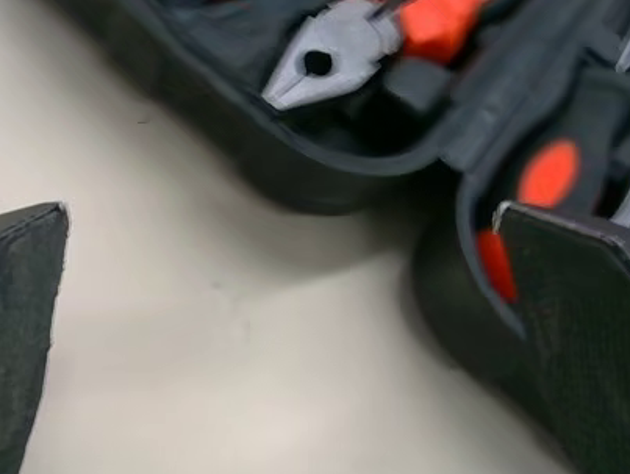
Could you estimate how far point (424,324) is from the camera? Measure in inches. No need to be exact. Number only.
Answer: 6
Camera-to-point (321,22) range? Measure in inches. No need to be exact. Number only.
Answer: 7
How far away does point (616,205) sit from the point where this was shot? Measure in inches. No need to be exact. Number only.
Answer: 7
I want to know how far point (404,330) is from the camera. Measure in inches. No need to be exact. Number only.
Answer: 6
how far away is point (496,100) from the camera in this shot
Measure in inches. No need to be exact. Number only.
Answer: 7
